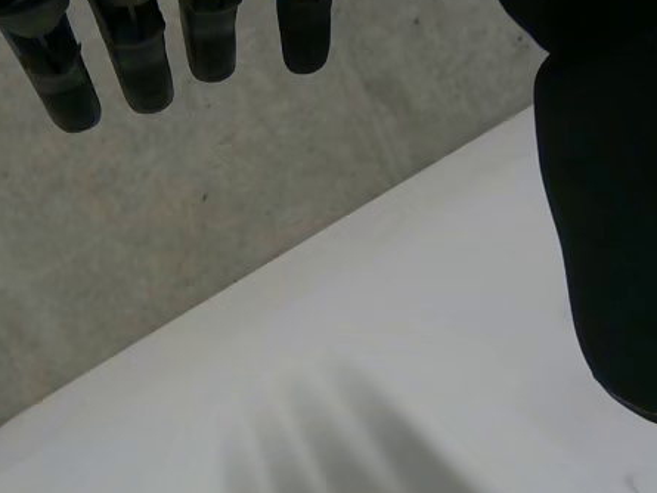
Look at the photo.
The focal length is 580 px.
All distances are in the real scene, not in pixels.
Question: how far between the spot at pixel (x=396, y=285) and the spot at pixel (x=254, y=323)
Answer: approx. 14.3 cm

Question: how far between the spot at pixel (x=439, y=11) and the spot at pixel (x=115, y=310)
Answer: approx. 49.8 cm

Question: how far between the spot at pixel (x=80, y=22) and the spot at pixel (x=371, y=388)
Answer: approx. 48.3 cm

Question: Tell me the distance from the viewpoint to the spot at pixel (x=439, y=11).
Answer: approx. 68.2 cm

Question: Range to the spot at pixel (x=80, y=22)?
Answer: approx. 58.3 cm

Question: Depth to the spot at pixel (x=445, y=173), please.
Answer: approx. 64.4 cm

